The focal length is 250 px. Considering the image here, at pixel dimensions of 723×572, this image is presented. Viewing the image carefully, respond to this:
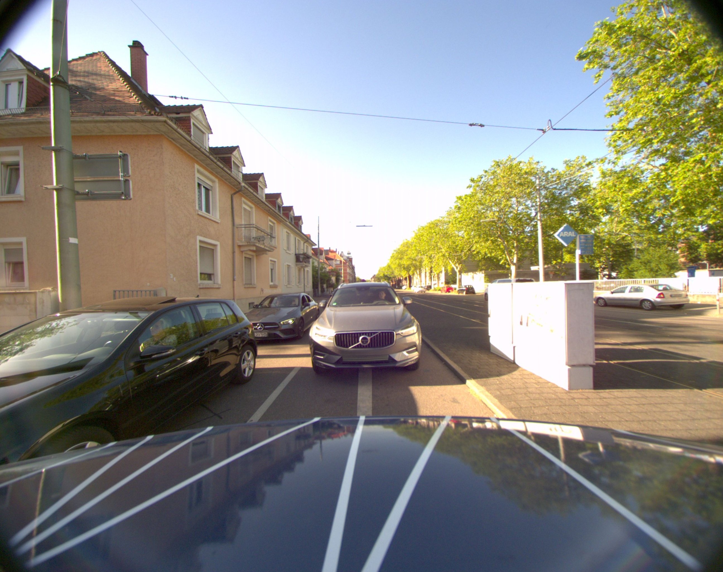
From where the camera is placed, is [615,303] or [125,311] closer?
[125,311]

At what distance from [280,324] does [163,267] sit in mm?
5586

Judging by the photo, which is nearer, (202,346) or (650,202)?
(202,346)

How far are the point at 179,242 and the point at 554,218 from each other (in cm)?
3461

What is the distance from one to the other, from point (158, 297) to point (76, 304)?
3.08 meters

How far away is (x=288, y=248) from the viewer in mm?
24650

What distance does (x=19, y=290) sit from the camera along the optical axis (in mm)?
9362

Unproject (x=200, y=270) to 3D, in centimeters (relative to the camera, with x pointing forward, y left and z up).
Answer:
(1154, 738, 85)

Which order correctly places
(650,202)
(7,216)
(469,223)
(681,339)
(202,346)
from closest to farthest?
1. (202,346)
2. (681,339)
3. (7,216)
4. (650,202)
5. (469,223)

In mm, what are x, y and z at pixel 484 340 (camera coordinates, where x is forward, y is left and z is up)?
(6892, -3310, -1396)

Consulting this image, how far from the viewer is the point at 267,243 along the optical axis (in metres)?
19.0

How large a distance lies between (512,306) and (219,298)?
41.9 feet

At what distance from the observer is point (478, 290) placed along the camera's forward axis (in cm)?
4351

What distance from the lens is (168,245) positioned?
31.1 ft

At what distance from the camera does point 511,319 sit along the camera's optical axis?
439 centimetres

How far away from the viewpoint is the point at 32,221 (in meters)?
9.21

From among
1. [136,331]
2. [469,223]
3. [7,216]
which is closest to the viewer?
[136,331]

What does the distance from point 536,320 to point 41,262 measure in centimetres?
1534

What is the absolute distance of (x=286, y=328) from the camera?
290 inches

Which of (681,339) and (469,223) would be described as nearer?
(681,339)

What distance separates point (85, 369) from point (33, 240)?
10726 millimetres

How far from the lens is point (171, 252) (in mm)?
9583

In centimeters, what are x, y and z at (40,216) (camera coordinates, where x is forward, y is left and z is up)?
(919, 1168, 261)
